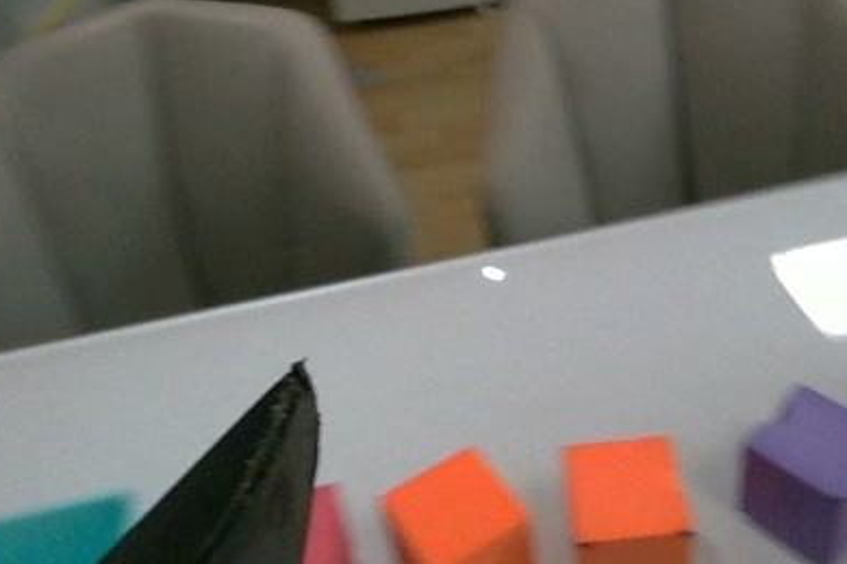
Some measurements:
Picture the gripper moving 4 in forward the way it points: would its fingertips end up short of the purple foam cube at (811, 478)? Return a boolean.
true
Hey, how would you shift the purple foam cube at (811, 478) so it ends up where the orange cube at (459, 523) is? Use the camera's left/right, up/down and forward/back. Use inches. Use signs: + is right and down and forward.
[-7, 1, 0]
